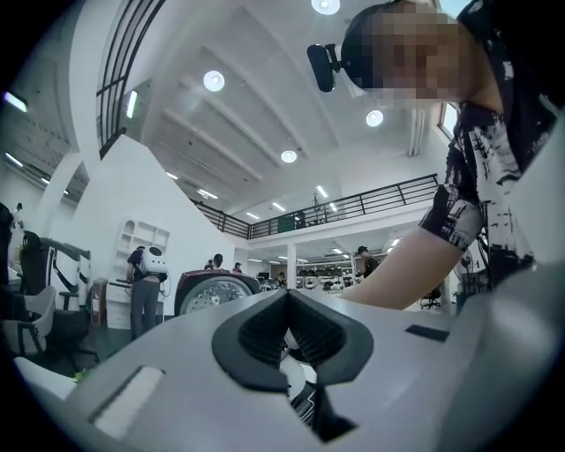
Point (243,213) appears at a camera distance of 936.8 cm.
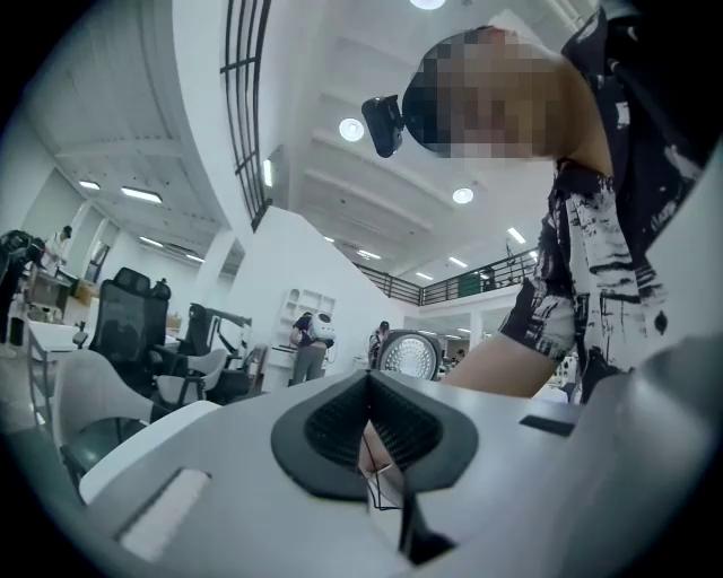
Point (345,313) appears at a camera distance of 375.1 cm.
